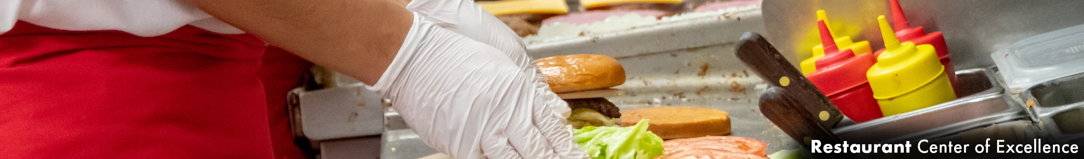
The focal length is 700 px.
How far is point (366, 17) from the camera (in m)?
0.425
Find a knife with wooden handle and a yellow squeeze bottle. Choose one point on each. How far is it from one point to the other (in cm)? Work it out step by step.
Knife with wooden handle: pixel (786, 78), depth: about 50.4 cm
Yellow squeeze bottle: pixel (908, 76), depth: about 48.0 cm
Offset across the image: about 7.4 cm
Depth offset = 50.4 - 48.0 = 2.4 cm
Distance = sqrt(offset across the image^2 + depth offset^2) = sqrt(7.4^2 + 2.4^2) = 7.8 cm
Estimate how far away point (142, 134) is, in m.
0.407
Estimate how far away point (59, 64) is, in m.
0.387
